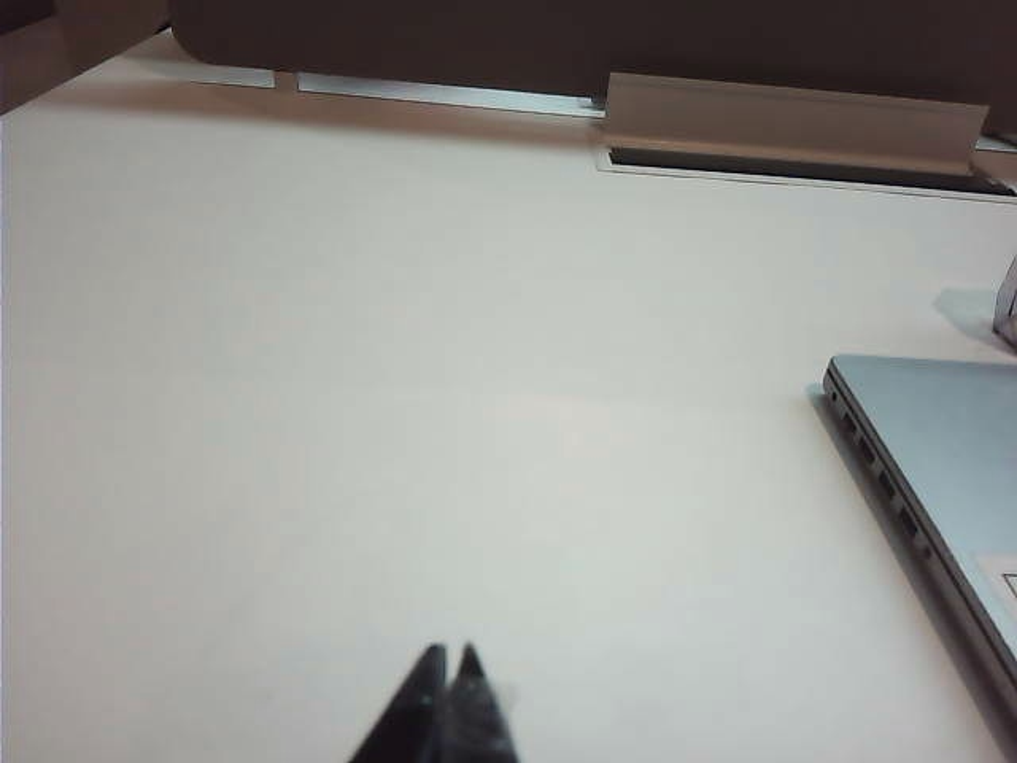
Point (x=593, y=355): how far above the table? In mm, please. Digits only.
0

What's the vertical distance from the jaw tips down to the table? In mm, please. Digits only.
128

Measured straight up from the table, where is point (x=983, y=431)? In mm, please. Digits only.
21

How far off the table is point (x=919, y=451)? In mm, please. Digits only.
22

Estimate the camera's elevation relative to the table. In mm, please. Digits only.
214

